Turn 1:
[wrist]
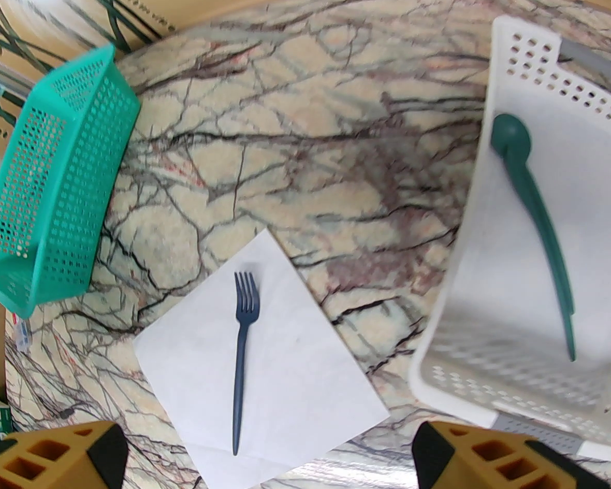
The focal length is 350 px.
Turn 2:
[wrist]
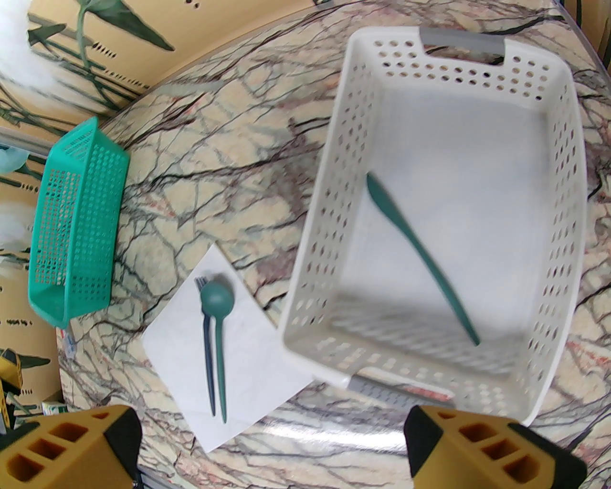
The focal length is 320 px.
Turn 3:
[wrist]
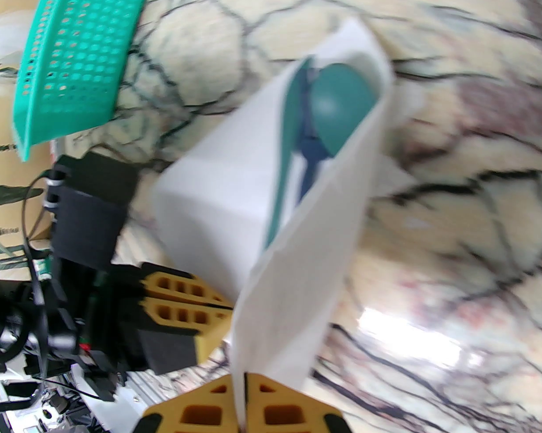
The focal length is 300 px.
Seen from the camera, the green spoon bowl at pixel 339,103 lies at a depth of twelve centimetres.
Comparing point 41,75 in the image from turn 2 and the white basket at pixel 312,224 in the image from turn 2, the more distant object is point 41,75 in the image from turn 2.
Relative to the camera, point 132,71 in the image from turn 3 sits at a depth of twenty-five centimetres.
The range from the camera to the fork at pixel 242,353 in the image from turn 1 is twenty-nine centimetres.
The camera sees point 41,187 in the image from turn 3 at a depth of fifty-one centimetres.
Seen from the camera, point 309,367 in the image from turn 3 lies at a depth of sixteen centimetres.
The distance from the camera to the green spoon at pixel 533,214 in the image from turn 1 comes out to twenty-four centimetres.
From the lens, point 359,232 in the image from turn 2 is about twenty-nine centimetres away.
